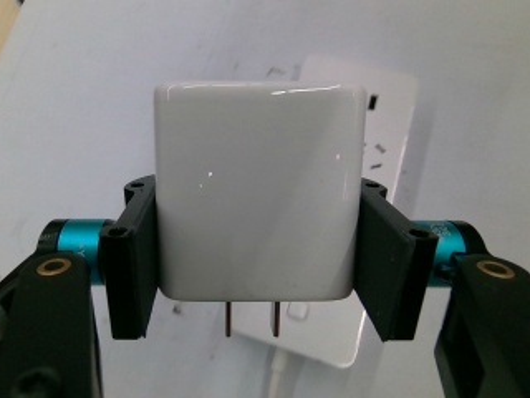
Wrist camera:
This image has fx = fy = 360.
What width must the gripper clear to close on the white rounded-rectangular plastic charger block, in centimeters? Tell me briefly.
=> Something like 5.0 centimeters.
